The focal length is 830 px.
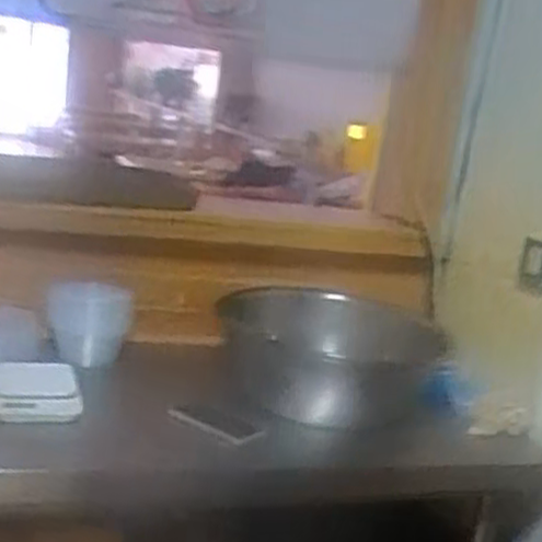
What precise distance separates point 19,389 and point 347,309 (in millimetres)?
797

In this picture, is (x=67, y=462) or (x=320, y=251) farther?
(x=320, y=251)

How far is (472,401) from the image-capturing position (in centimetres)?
168.3

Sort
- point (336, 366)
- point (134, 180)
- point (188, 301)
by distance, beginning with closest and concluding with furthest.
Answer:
1. point (336, 366)
2. point (188, 301)
3. point (134, 180)

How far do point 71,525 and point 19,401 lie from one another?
228mm

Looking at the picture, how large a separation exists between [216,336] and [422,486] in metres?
0.569

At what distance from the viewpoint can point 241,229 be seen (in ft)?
6.088

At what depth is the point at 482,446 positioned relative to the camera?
1.709 m

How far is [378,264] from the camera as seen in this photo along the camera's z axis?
2.096 meters

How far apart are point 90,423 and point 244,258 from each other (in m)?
0.578

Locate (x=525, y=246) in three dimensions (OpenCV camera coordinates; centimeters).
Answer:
(53.2, -5.0, 174.9)

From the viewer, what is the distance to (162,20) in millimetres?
2146

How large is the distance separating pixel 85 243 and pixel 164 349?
30.8 cm

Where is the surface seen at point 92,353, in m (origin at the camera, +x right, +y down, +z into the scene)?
(-0.371, 0.171, 1.716)

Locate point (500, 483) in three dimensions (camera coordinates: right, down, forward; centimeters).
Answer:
(44.4, 40.9, 157.9)

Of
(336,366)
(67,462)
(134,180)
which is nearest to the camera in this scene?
(67,462)

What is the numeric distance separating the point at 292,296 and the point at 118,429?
60.7cm

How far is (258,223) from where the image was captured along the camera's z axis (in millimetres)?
1850

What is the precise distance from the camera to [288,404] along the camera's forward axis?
1691mm

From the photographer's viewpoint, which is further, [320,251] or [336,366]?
[320,251]

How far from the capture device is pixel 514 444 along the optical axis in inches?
66.81

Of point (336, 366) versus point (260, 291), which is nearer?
point (336, 366)

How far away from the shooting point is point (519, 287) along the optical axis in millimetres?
1781
